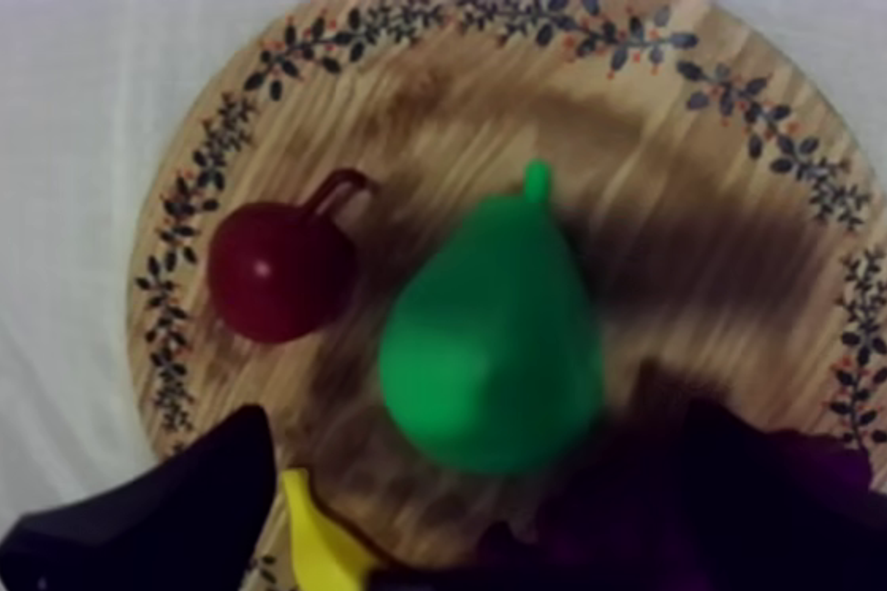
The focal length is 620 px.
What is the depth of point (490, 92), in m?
0.20
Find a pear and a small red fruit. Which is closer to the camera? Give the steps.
Pear: pixel (493, 357), depth ≈ 16.3 cm
Small red fruit: pixel (279, 273), depth ≈ 19.0 cm
Depths: 16.3 < 19.0
Closer: pear
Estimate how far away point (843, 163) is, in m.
0.17
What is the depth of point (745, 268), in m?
0.20
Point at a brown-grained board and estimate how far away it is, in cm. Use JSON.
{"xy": [721, 190], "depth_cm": 19.1}
